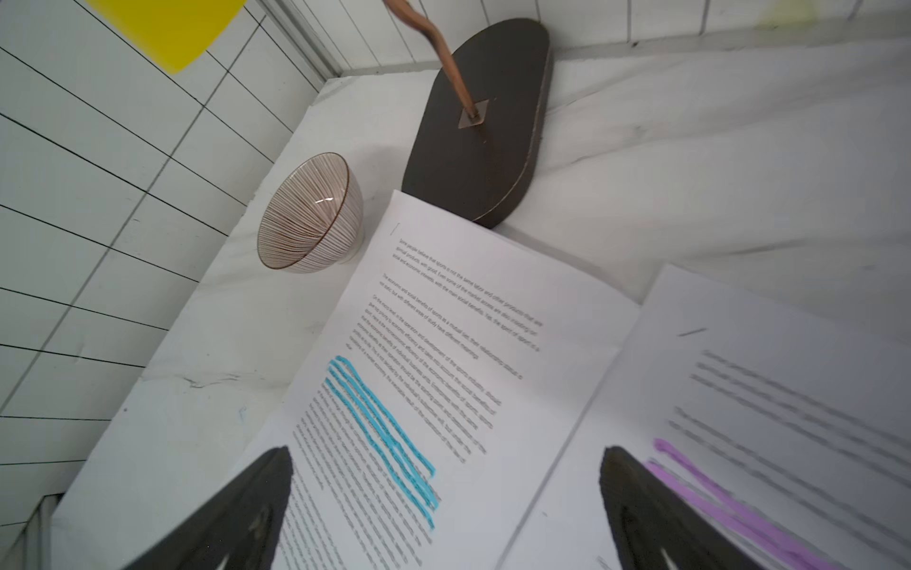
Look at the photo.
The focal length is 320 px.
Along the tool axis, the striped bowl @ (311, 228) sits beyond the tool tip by 26 centimetres.
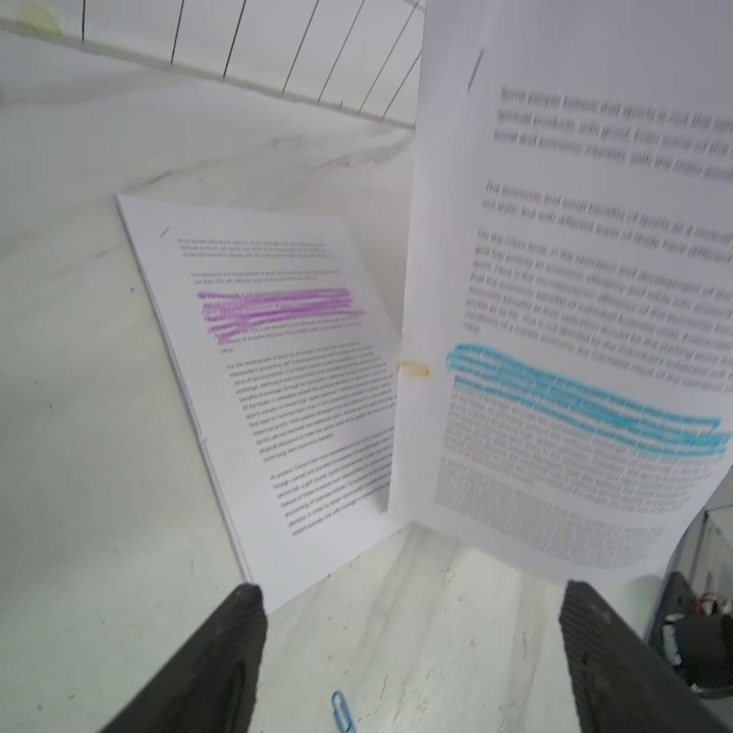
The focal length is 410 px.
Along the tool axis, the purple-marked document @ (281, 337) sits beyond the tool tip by 25 centimetres.
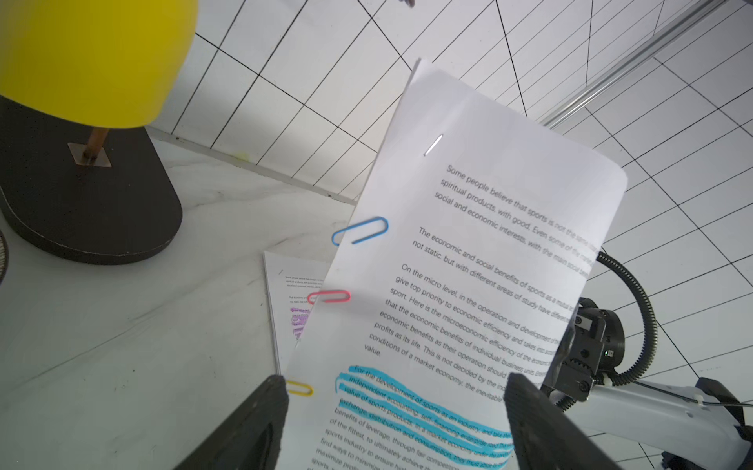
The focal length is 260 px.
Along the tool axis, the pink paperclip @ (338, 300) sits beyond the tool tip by 6 centimetres.
